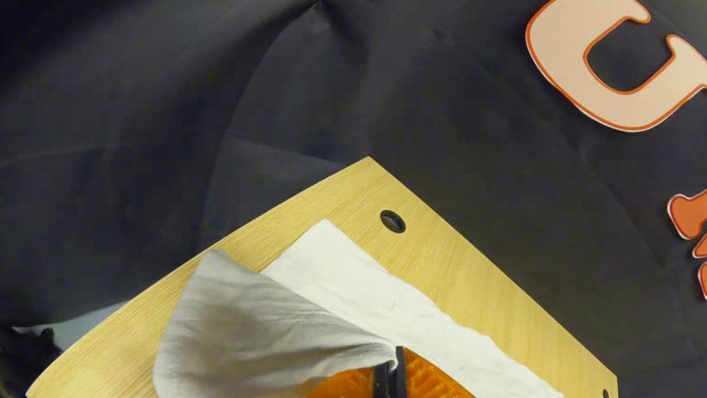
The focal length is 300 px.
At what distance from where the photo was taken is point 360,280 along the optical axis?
1.275 feet

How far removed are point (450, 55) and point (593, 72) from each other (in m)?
0.268

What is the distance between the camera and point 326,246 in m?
0.408

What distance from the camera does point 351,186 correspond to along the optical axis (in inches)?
22.90

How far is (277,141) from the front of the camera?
2.060 feet

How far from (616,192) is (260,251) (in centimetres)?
61.6

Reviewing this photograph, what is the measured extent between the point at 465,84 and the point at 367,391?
0.565m

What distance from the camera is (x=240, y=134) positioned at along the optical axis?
58.3 centimetres

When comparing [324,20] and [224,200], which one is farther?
[224,200]

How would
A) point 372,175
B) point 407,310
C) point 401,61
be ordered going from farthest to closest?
point 372,175 → point 401,61 → point 407,310

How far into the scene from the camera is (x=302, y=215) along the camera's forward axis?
1.484 feet

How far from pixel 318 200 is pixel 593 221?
536 mm

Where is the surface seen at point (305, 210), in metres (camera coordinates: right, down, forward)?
(-0.076, 0.020, 0.466)

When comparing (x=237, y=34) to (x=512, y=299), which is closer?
(x=237, y=34)

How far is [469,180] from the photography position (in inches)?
23.27

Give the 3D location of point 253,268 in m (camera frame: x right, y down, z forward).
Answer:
(-0.124, 0.093, 0.336)

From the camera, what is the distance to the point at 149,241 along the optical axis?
609 mm
